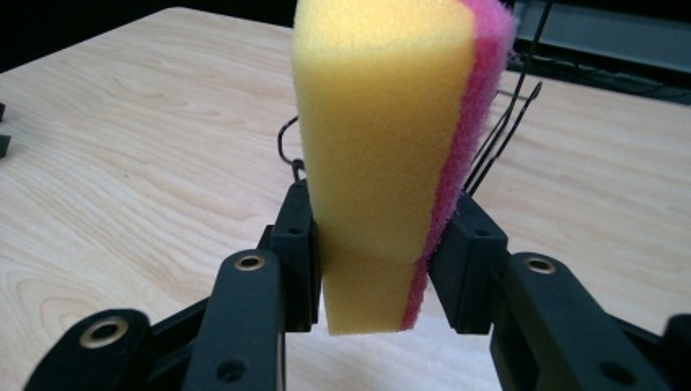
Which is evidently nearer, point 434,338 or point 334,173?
point 334,173

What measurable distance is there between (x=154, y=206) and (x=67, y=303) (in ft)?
0.298

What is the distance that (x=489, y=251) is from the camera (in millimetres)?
71

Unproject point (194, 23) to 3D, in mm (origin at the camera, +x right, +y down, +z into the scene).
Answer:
(-251, -287, 588)

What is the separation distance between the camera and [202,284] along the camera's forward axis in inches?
9.38

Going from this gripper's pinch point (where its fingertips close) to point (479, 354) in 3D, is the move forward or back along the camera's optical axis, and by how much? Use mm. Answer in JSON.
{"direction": "forward", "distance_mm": 87}

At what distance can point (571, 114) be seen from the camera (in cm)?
36.5

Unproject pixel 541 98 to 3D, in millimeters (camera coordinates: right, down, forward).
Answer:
(218, -107, 390)

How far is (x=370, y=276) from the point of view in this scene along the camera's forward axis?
0.084 m

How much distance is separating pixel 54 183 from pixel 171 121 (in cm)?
12.0

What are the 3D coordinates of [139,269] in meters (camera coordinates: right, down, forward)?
(-0.145, 0.053, 0.249)

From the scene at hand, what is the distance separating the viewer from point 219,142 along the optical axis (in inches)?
13.81

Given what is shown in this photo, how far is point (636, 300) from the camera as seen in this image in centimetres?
22.0

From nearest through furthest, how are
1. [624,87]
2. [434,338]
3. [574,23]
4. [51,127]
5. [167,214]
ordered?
1. [434,338]
2. [167,214]
3. [51,127]
4. [574,23]
5. [624,87]

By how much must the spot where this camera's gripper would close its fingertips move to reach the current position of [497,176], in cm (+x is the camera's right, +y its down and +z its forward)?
(12.2, -2.2, 19.0)

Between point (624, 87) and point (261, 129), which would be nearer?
point (261, 129)

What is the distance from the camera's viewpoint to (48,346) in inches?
8.36

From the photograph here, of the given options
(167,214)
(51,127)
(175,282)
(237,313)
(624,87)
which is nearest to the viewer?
(237,313)

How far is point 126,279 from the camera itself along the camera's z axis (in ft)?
0.799

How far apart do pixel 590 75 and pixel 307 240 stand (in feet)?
6.580

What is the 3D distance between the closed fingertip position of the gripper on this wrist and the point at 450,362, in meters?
0.132

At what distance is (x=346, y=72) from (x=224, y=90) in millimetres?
419

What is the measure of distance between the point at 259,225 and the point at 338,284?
0.196 meters

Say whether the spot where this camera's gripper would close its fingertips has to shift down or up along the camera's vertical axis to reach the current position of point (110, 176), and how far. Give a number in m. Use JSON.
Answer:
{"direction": "up", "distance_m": 0.023}

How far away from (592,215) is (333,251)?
270mm

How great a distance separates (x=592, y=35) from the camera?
1.313m
